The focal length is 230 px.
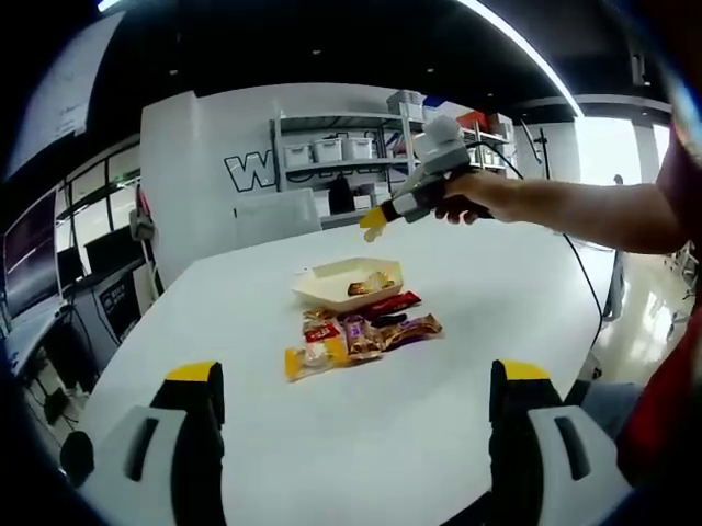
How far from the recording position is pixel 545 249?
0.52 metres

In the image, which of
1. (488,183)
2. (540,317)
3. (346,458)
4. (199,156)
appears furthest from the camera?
(199,156)

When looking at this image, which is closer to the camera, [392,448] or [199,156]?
[392,448]

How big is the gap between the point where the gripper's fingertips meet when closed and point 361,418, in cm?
10.6

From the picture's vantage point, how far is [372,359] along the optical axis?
25.5cm

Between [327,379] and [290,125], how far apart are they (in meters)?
2.60

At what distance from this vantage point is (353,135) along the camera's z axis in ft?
9.06

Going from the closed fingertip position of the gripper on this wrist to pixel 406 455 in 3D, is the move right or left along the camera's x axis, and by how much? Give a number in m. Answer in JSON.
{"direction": "right", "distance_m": 0.043}

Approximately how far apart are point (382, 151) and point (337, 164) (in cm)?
108.1

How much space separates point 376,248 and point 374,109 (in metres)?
3.02

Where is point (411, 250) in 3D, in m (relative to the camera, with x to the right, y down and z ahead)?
(0.165, -0.036, 0.663)

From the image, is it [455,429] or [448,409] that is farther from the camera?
[448,409]

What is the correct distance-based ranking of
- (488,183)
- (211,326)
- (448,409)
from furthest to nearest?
(211,326)
(488,183)
(448,409)

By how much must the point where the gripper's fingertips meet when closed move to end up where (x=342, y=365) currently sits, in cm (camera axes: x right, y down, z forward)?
(-1.2, 6.9, 12.8)

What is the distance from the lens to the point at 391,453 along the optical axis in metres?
0.14

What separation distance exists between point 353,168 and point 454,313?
2793 mm

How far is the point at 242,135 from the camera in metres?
2.22

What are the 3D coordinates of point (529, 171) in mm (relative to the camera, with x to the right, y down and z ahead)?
(3855, -2024, 3761)

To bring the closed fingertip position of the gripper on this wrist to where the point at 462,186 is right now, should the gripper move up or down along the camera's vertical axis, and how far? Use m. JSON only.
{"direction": "up", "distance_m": 0.145}

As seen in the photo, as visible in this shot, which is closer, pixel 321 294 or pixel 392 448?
pixel 392 448

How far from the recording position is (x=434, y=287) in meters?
0.41

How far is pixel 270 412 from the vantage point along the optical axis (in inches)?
7.30

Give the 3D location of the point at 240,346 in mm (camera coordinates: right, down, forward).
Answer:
(-170, 125, 298)

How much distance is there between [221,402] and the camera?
0.240 ft

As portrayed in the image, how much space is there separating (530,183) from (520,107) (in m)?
5.51

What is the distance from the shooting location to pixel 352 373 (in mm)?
238

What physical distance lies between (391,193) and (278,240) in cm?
214.2
